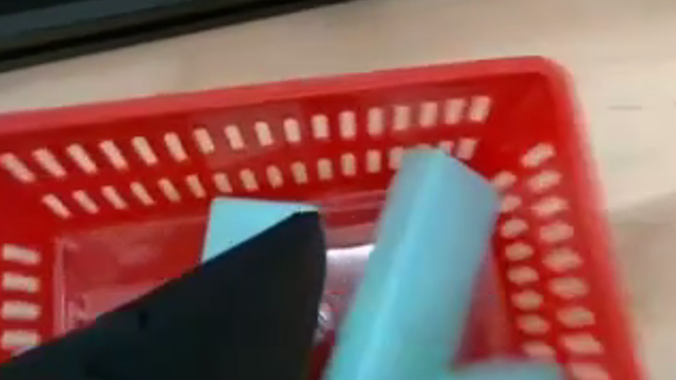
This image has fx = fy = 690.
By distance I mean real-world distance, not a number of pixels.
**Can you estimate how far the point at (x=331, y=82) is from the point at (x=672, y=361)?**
Around 13.1 centimeters.

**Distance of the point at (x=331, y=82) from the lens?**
Around 16.1 centimeters.

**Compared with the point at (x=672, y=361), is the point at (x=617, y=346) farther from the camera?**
No.

